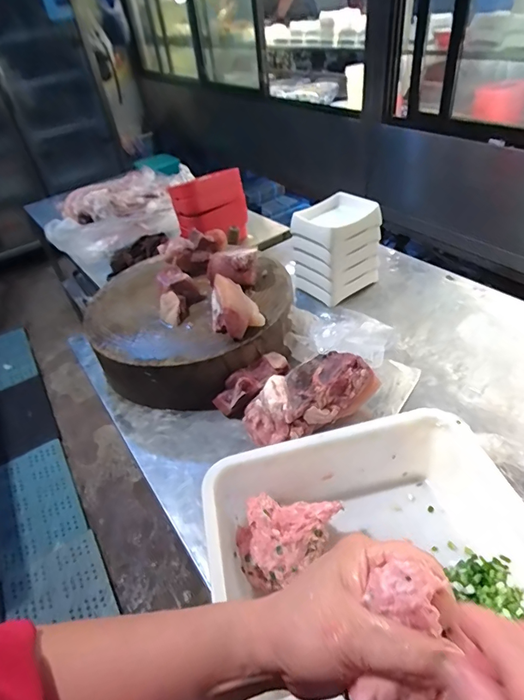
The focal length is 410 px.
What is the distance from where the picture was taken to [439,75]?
4.293ft

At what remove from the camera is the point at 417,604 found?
20.1 centimetres

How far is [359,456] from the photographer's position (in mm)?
543

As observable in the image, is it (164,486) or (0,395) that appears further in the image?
(0,395)

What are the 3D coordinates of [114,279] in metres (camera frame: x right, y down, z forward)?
(-0.331, -0.159, 0.929)

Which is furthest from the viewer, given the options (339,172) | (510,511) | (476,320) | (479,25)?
(339,172)

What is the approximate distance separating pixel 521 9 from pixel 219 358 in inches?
55.04

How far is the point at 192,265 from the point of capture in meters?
0.880

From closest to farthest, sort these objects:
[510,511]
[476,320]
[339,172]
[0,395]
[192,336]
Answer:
[510,511] → [192,336] → [476,320] → [339,172] → [0,395]

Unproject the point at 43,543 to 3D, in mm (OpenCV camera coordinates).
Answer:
(-723, 639, 1376)

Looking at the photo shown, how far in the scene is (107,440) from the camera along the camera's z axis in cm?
165.1

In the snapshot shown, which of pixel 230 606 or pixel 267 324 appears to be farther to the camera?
pixel 267 324

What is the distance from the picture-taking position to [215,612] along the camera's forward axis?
0.262m

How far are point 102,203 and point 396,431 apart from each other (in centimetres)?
119.7

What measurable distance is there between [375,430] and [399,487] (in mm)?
109

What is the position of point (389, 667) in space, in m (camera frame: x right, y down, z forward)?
(0.060, 0.149, 0.196)

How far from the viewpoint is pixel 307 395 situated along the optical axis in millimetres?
622

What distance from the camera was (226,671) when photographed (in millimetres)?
241

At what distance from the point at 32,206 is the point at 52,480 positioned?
1.062m

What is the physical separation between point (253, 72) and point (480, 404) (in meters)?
2.270

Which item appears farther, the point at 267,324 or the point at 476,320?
the point at 476,320

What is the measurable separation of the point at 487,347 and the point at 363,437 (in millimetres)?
371

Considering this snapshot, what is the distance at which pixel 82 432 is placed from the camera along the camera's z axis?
5.629 feet
